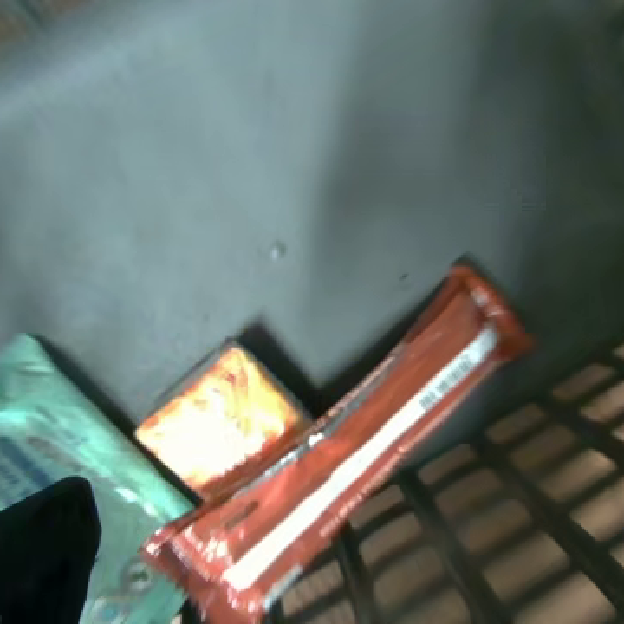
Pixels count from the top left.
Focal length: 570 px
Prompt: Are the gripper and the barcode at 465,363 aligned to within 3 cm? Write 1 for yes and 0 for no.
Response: 0

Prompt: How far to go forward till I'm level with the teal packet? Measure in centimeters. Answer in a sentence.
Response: Along where the gripper points, the separation between its tips and the teal packet is 10.1 cm.

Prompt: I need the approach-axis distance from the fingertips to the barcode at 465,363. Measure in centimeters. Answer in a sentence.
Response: Ignoring sideways offset, the barcode at 465,363 is ahead of the fingertips along the tool axis by 13.2 cm.

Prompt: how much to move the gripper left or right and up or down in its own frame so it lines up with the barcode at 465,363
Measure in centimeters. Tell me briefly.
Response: You'd move 4.3 cm right and 5.0 cm down.

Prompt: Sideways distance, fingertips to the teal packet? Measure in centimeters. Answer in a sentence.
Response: The side-to-side move that centers the gripper on the teal packet is 13.1 cm left.

